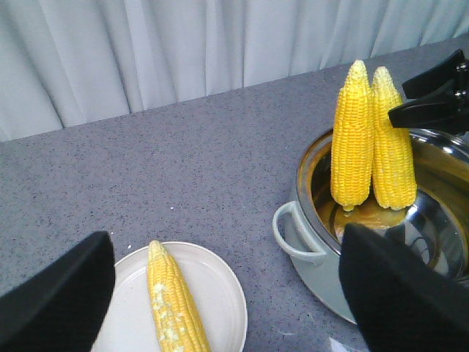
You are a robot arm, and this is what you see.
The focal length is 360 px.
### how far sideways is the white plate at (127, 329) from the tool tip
Left: 112 mm.

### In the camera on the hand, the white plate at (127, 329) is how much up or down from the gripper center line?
Down: 275 mm.

